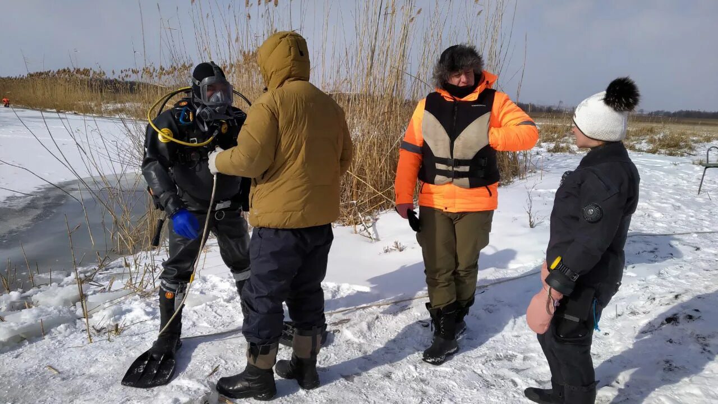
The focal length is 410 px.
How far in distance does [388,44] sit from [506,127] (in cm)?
257

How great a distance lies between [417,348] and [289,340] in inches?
29.4

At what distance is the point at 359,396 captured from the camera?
195 centimetres

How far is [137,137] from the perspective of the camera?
4285mm

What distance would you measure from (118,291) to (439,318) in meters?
2.33

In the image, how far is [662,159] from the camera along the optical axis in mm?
8055

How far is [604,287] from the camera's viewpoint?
163 cm

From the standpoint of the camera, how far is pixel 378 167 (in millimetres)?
4664

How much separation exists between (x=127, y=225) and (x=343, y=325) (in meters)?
2.73

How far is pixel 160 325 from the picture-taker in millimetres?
2242

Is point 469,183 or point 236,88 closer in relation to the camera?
point 469,183

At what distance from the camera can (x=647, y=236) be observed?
12.2 ft

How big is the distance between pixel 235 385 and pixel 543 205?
13.1ft

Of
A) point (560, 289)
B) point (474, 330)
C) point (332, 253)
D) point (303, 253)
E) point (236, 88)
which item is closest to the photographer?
point (560, 289)

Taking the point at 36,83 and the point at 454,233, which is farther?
the point at 36,83

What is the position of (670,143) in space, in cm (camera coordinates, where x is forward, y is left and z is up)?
(1020, -775, 146)

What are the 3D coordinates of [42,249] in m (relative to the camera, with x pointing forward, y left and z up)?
(4.11, 3.17, -0.48)

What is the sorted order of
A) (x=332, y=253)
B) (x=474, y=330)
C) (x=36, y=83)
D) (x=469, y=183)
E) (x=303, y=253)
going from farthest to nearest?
(x=36, y=83)
(x=332, y=253)
(x=474, y=330)
(x=469, y=183)
(x=303, y=253)

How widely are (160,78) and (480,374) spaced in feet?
14.2

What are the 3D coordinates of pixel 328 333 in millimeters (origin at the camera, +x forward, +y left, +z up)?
(2510, 184, -806)

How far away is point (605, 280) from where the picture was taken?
1.63 m

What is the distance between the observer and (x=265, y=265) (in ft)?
5.74

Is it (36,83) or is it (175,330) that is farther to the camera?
(36,83)
